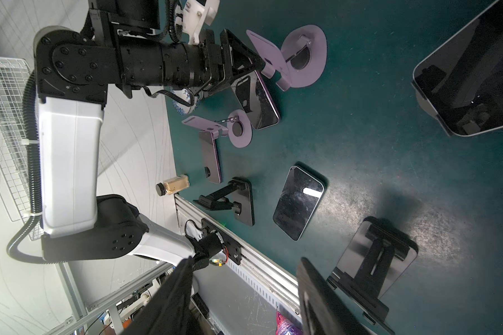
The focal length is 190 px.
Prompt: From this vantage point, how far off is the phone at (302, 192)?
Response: around 0.356 metres

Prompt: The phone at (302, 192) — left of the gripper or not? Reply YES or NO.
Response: NO

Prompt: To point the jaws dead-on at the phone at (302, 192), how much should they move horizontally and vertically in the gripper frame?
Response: right: 0.114 metres, down: 0.117 metres

